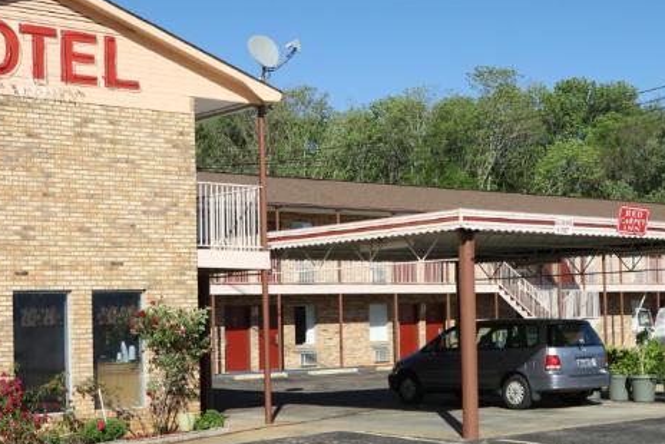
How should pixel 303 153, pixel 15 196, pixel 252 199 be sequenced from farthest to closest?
pixel 303 153, pixel 252 199, pixel 15 196

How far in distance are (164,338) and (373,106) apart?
59.3 metres

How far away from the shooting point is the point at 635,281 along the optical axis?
4352 centimetres

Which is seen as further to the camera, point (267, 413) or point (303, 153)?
point (303, 153)

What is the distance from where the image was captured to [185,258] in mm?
18464

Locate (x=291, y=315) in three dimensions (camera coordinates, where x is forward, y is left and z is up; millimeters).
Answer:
(38696, 1393, -3236)

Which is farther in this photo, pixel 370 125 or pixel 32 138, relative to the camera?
pixel 370 125

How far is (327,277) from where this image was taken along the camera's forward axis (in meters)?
37.7

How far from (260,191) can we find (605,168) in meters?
59.2

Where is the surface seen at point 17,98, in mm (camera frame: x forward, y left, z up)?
(16967, 4668, 1842)

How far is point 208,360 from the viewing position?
20.3m

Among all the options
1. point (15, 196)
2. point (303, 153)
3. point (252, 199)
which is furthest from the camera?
point (303, 153)

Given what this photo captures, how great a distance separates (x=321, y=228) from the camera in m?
21.1

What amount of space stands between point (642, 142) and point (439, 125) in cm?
1454

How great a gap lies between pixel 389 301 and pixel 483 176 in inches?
1260

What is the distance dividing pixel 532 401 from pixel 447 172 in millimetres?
50611

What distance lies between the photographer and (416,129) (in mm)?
72248

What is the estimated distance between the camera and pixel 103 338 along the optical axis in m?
17.6

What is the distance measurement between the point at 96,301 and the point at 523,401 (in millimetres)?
8424

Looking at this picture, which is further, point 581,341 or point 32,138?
point 581,341

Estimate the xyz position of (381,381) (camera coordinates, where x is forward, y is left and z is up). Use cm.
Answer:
(3169, -141, -453)

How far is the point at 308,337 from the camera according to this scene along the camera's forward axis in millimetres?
38938

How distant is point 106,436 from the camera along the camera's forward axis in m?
16.9
